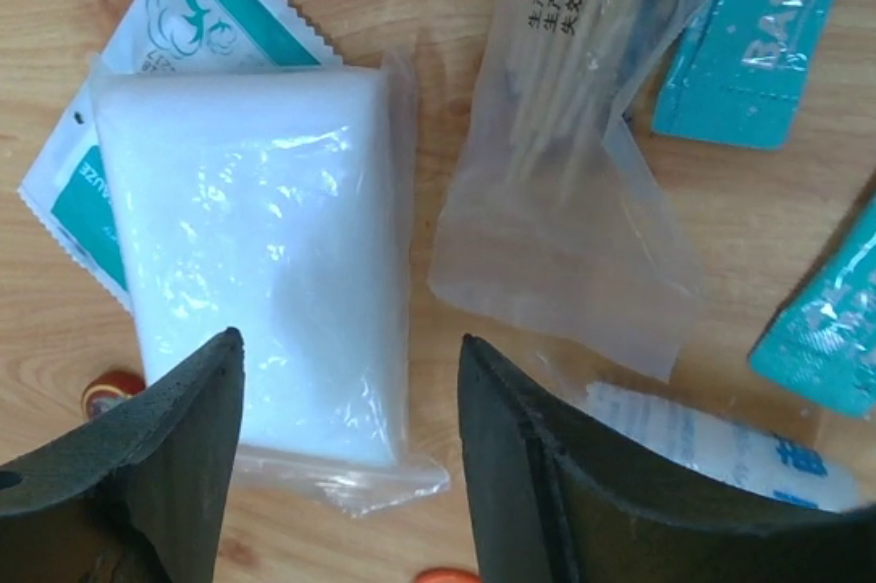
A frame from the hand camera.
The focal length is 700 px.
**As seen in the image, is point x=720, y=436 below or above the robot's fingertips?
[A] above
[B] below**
B

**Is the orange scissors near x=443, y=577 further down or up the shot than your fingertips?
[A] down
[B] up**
A

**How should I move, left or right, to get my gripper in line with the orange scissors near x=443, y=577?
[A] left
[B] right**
B

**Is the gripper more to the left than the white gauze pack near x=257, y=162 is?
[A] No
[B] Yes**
A

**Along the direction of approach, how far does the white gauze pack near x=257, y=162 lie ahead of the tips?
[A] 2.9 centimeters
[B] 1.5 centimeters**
A

